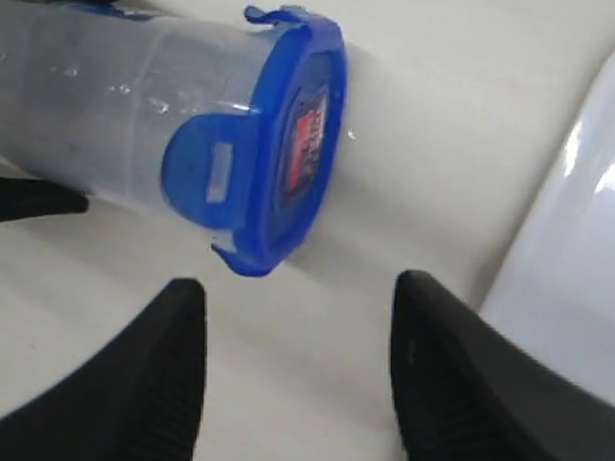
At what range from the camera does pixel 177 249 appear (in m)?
0.286

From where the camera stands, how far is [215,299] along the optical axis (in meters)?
0.286

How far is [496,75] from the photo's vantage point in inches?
9.96

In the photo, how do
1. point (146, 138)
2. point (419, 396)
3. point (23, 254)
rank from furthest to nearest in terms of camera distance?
point (23, 254) → point (146, 138) → point (419, 396)

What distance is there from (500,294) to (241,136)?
13.4 cm

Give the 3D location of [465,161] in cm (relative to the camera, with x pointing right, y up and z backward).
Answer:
(6.2, 2.7, -25.9)

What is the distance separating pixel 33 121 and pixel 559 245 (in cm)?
19.7

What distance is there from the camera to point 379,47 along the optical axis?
0.258 metres

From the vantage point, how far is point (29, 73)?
209mm

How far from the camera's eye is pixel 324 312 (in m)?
0.278

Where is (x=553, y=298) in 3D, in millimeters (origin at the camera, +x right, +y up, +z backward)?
(95, -26, -263)

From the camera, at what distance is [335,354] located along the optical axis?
0.280 meters

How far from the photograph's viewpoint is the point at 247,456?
29.3cm

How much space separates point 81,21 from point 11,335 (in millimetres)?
168

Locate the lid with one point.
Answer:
(296, 137)

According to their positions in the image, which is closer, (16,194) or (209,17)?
(16,194)

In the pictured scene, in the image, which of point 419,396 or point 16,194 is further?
point 16,194

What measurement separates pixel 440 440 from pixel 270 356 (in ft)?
0.641
